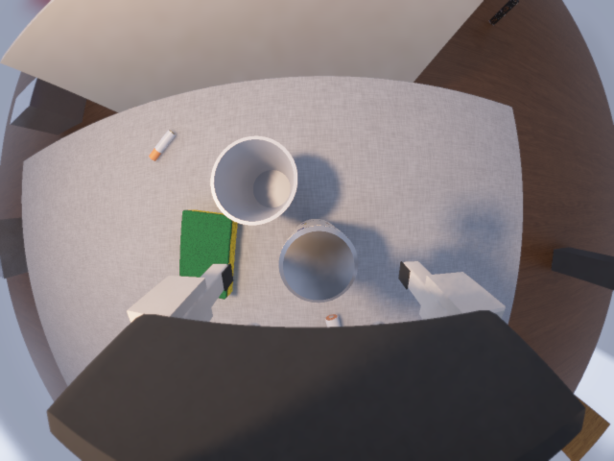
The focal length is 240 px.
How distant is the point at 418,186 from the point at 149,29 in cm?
68.7

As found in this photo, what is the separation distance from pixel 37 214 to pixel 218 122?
55.3 cm

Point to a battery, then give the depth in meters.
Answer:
(161,145), 0.288 meters

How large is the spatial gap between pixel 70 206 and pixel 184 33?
1.590ft

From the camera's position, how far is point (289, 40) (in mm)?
503

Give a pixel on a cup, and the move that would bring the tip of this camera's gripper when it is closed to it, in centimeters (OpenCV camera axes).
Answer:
(253, 181), offset (-7.3, -8.7, 16.4)

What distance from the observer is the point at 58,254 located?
0.324m

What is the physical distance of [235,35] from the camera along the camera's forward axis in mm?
452

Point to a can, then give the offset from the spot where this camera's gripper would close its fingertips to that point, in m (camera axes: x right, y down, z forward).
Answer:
(318, 262), offset (0.004, 0.002, 0.057)

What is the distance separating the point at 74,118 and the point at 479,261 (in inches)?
95.54

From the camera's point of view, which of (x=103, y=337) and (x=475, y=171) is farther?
(x=103, y=337)

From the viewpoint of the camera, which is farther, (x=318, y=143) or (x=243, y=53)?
(x=243, y=53)

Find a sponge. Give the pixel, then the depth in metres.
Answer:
[206, 243], 0.284 metres

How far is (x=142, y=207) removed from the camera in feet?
1.019

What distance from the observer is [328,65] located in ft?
2.097

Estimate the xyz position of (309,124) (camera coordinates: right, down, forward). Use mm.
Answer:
(3, -141, 297)

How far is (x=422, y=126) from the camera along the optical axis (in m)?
0.293

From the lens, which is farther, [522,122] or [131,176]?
[522,122]

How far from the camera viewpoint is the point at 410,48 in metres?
0.500

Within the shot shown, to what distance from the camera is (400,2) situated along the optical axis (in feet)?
1.066

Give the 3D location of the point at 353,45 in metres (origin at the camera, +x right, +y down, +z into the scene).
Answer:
(0.131, -0.519, 0.522)
